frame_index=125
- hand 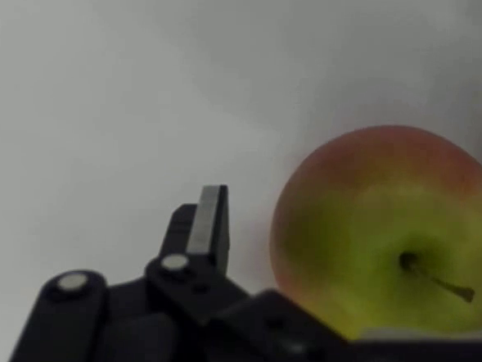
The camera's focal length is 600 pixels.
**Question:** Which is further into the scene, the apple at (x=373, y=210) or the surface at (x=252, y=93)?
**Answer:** The surface at (x=252, y=93).

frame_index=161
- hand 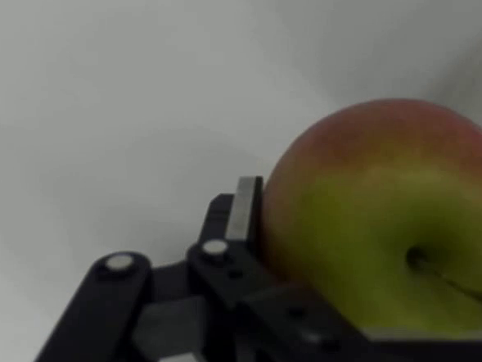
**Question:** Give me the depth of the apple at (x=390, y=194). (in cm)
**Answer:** Approx. 12.5cm.

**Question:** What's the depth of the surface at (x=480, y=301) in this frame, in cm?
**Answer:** Approx. 12.6cm.

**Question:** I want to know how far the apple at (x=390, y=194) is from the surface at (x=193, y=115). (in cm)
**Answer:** Approx. 11.6cm.

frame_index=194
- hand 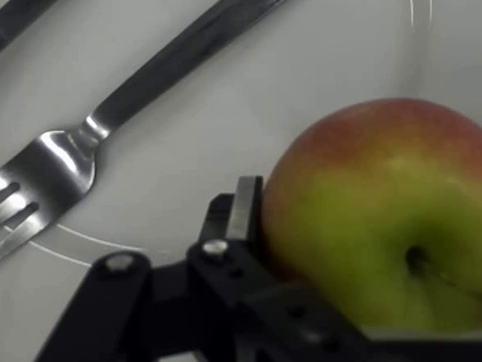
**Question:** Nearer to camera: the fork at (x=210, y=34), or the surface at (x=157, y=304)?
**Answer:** The surface at (x=157, y=304).

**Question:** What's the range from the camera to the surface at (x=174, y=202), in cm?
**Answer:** Approx. 21.6cm.

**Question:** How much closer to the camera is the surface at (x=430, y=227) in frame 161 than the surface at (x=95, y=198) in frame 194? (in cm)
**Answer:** 9.1cm.

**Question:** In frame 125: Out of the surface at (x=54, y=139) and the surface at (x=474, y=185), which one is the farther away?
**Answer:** The surface at (x=54, y=139).

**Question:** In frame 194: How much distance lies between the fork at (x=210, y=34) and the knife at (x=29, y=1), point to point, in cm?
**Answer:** Approx. 6.2cm.

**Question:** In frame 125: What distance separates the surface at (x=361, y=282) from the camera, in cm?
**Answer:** Approx. 15.3cm.

